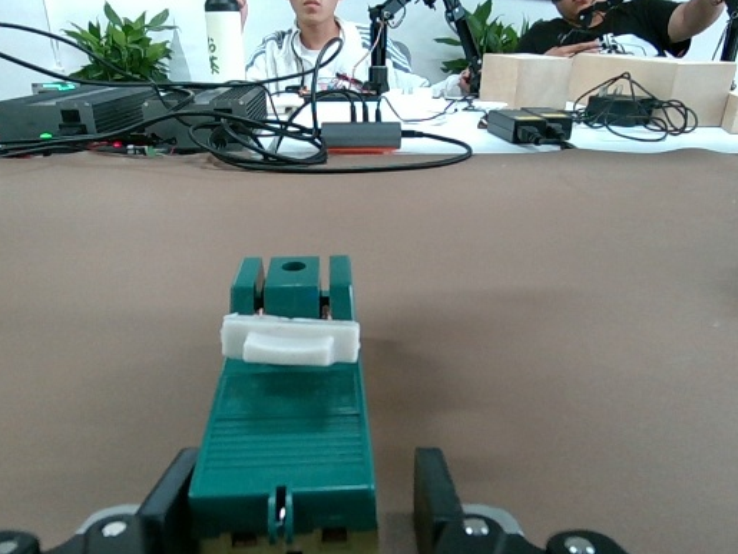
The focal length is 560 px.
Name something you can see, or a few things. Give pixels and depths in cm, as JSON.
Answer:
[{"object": "white slider", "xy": [290, 341], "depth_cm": 14.9}, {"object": "narrow dark green block", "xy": [287, 435], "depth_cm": 13.9}]

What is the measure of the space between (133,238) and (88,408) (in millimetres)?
192

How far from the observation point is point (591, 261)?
332 mm

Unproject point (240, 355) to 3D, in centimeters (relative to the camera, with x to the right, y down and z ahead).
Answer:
(-3.6, 2.2, 15.3)

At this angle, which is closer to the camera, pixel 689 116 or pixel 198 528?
pixel 198 528

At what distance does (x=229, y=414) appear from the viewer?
146mm

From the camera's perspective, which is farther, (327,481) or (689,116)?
(689,116)

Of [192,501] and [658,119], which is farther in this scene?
[658,119]

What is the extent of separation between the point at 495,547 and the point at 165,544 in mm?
71

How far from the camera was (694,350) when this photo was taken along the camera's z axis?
0.783 ft

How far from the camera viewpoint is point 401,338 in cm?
24.7

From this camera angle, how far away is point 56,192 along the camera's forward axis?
473 millimetres

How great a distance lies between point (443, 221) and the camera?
1.314 feet

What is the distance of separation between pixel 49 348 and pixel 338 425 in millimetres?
162

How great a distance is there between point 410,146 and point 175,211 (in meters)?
0.323

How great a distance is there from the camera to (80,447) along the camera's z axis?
0.179 meters

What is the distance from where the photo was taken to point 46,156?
0.600 m

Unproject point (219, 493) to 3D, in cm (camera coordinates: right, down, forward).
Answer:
(-3.4, 4.9, 12.3)
